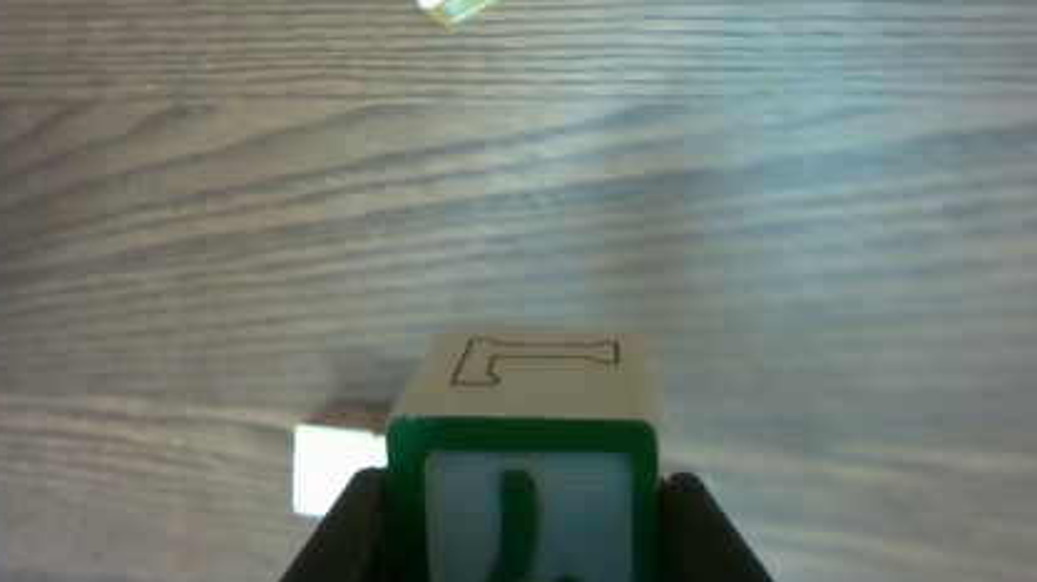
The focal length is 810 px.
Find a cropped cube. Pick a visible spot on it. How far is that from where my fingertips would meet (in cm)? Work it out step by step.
Where the fingertips would meet: at (555, 517), depth ≈ 9.5 cm
Cropped cube: at (523, 431), depth ≈ 8.1 cm
Ahead = object depth - fingertip depth = 8.1 - 9.5 = -1.4 cm
Right of the fingertips ≈ -0.3 cm
Down from the fingertips ≈ -1.4 cm
Total distance = sqrt(ahead^2 + right^2 + down^2) = sqrt((-1.4)^2 + (-0.3)^2 + (-1.4)^2) = 2.0 cm
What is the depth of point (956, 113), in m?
0.277
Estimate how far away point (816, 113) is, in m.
0.284
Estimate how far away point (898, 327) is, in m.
0.281
